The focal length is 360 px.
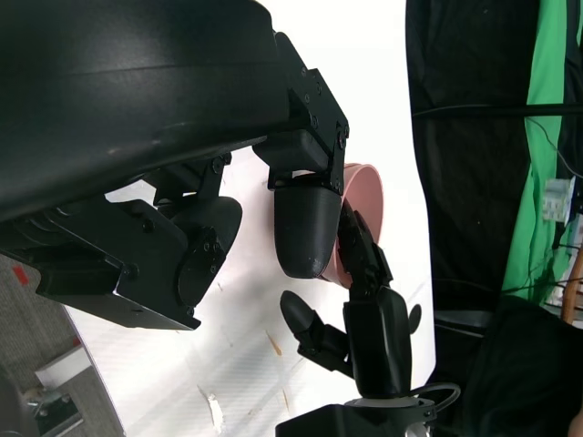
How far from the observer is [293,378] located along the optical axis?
44.4 cm

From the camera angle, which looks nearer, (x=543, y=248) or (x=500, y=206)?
(x=500, y=206)

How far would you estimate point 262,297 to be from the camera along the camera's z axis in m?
0.39

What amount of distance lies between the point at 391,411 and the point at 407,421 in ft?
0.05

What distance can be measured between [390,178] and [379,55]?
0.17 meters

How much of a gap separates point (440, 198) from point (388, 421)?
808 mm

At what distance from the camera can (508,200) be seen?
2.841 feet

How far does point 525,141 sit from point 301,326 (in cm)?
74.4

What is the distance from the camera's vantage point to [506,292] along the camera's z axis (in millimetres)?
970

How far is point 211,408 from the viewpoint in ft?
1.16

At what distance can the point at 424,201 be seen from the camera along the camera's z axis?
2.143 ft

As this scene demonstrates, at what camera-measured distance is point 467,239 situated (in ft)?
3.19

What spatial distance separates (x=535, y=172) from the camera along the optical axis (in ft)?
2.73

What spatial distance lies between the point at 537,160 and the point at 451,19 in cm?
37.7

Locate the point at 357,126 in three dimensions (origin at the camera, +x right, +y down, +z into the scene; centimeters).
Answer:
(7.9, -12.0, 47.0)

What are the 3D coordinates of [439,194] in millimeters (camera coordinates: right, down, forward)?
(383, -65, 966)

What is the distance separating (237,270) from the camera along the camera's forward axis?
35.4 cm

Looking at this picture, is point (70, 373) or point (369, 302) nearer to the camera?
point (369, 302)

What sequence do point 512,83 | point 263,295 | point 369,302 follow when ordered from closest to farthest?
point 369,302
point 263,295
point 512,83

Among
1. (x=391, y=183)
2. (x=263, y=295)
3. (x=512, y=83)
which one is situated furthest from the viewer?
(x=512, y=83)

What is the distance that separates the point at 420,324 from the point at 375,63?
50.4 centimetres

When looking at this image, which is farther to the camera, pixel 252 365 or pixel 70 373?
pixel 70 373

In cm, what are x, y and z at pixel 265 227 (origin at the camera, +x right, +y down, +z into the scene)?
(-3.2, 0.9, 37.5)
